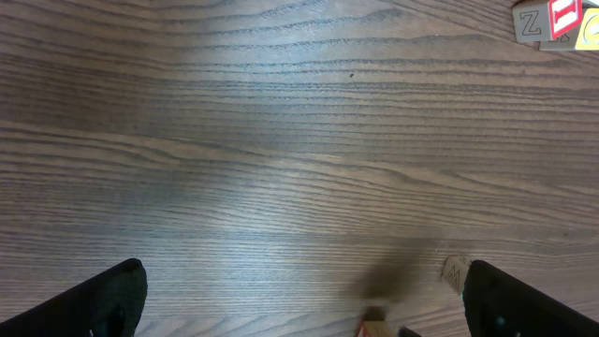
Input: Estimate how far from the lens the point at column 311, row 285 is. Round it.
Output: 29 cm from the camera.
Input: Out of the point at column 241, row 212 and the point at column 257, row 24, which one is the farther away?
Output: My answer is the point at column 241, row 212.
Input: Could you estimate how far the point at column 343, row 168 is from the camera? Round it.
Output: Roughly 26 cm from the viewpoint.
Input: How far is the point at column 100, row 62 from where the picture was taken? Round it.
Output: Estimated at 19 cm.
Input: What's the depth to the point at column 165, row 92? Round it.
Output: Its depth is about 20 cm.
